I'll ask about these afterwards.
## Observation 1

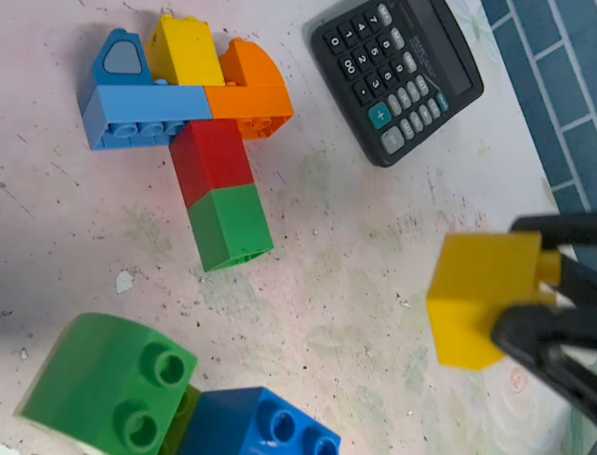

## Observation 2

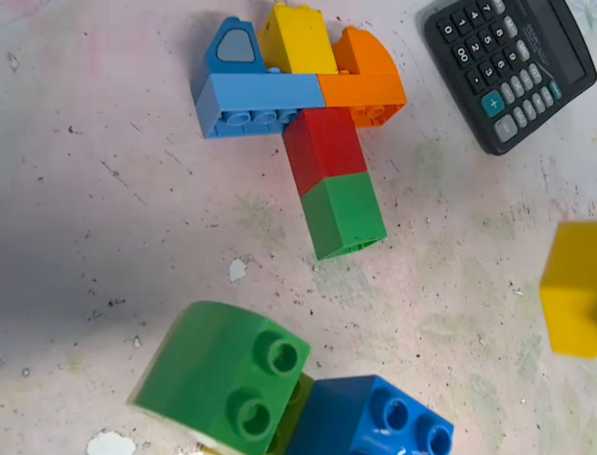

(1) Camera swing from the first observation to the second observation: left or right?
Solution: Left.
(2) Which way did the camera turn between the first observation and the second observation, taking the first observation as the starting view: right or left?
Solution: Left.
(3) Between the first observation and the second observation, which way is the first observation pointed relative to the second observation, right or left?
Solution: Right.
